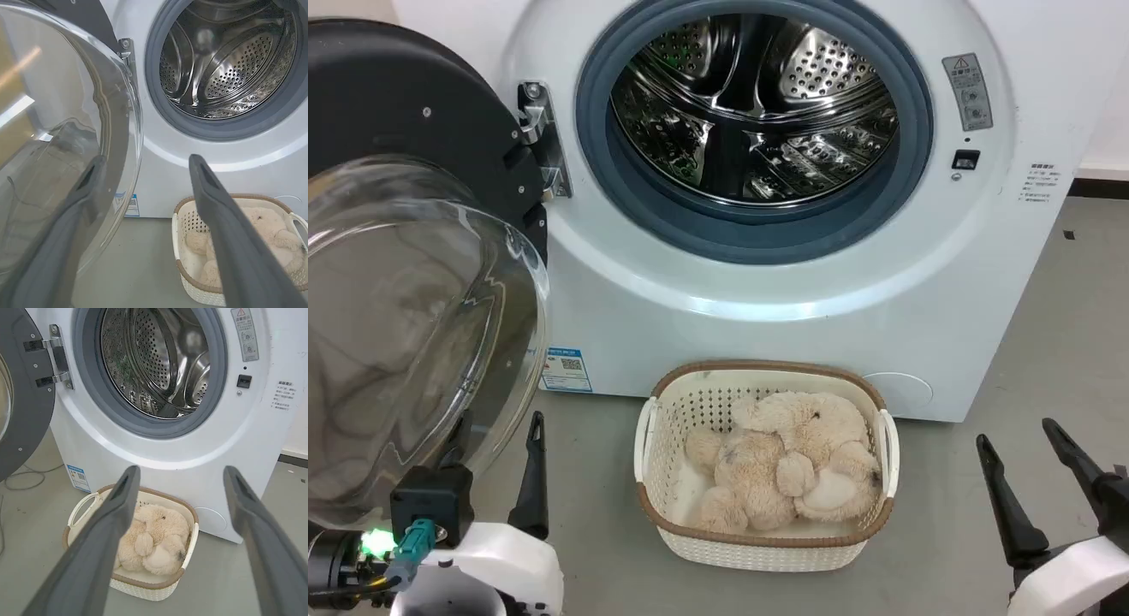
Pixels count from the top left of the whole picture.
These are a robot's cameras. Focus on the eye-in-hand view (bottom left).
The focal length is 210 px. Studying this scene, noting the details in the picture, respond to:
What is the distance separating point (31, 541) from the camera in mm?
678

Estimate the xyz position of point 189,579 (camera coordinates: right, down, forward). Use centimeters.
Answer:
(9.7, 31.6, 55.3)

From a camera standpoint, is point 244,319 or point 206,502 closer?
point 244,319

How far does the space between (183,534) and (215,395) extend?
325mm

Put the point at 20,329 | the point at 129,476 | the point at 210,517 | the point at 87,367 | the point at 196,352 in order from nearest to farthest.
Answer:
the point at 129,476, the point at 20,329, the point at 87,367, the point at 210,517, the point at 196,352

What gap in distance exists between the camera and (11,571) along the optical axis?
0.604 m

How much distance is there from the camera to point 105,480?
688 millimetres

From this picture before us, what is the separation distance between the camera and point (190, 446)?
1.587 ft

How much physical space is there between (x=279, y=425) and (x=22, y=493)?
35.15 inches

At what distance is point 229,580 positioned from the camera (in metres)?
0.540

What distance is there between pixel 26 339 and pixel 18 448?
23.1 cm

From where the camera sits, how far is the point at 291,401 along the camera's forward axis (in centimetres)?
31.8

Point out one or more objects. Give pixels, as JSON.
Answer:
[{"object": "thin grey cable", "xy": [1, 521]}]

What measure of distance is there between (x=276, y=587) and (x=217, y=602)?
1.850ft

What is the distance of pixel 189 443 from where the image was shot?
482 mm

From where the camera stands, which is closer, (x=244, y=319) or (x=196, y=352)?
(x=244, y=319)

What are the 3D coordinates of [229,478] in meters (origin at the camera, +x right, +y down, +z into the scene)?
(0.035, 0.008, 0.094)

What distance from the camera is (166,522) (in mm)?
517
